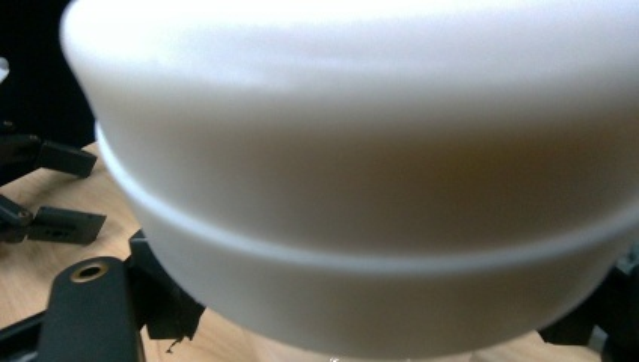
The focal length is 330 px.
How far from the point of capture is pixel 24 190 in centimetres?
29.7

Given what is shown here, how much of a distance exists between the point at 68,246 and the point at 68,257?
11 mm

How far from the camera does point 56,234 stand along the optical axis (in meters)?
0.220

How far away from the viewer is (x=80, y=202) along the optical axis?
27.9 centimetres

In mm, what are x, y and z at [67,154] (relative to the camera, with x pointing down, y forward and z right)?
(-23, 289, -224)

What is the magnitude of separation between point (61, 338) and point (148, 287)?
2.2cm

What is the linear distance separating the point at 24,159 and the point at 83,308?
286mm

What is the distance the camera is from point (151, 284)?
0.076 metres

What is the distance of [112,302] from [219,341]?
0.137 m

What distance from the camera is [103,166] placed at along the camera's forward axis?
0.318m

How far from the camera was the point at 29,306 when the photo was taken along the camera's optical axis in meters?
0.208

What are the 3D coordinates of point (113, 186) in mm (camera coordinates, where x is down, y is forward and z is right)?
(5, 293, -185)

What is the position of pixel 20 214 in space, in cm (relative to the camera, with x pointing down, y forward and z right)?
(2.1, 20.2, -18.5)

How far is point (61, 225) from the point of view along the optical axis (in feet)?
0.718

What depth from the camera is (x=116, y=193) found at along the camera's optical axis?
28.4 centimetres

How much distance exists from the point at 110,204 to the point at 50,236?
0.060 meters

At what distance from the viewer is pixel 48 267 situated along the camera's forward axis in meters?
0.230
